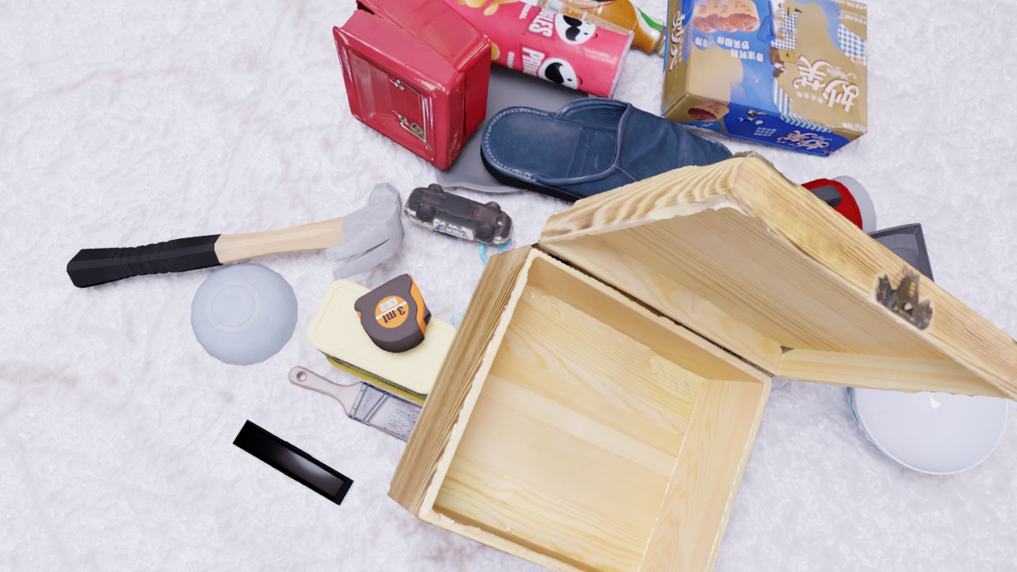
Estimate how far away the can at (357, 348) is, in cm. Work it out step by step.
Endpoints: (316, 311), (441, 365)
Actual size ≈ 12.9 cm
Size in pixels = √((441 − 316)² + (365 − 311)²) = 136 px
Focal length ≈ 730 px
Depth = focal length × actual size / size in pixels = 730 × 12.9 / 136 = 69.2 cm
